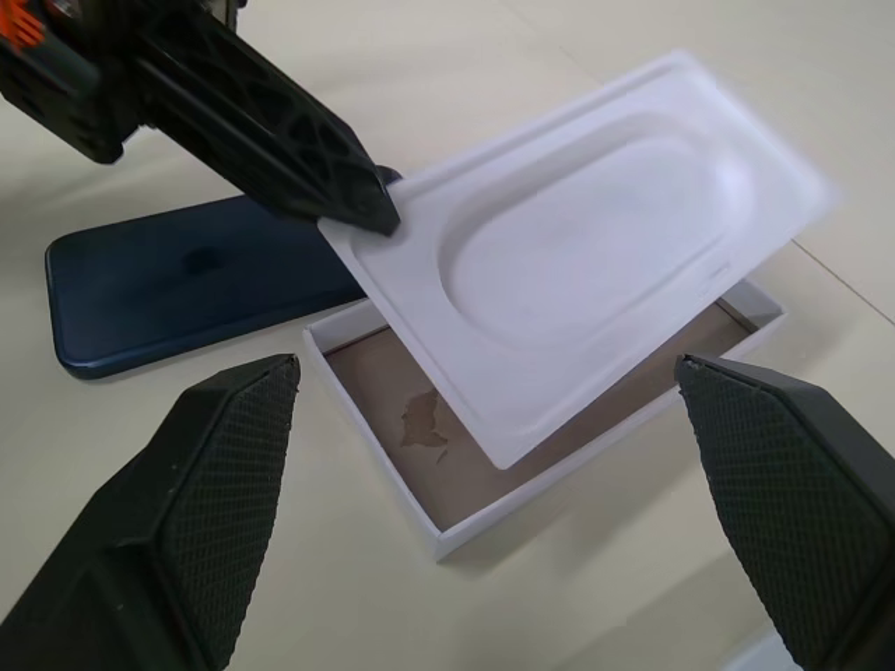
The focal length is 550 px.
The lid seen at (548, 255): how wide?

About 8.0 centimeters

